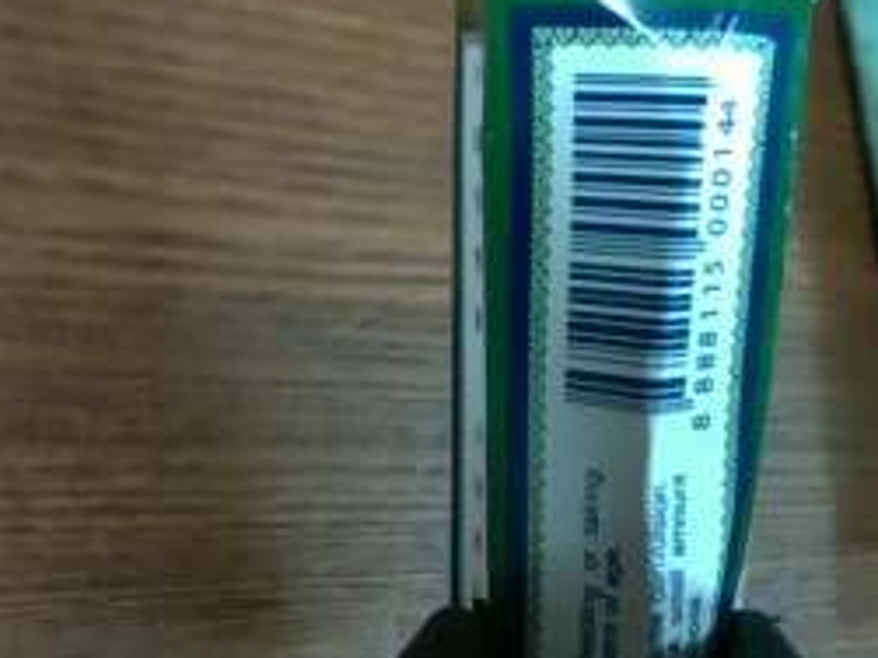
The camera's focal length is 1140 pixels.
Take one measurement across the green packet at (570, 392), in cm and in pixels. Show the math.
Physical size: about 2.3 cm
Edges: (455, 387), (763, 401)
Size in the image = sqrt((763 - 455)^2 + (401 - 387)^2) = 308 px
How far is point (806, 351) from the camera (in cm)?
19.5
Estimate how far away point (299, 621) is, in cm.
14.2
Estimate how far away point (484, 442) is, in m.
0.085
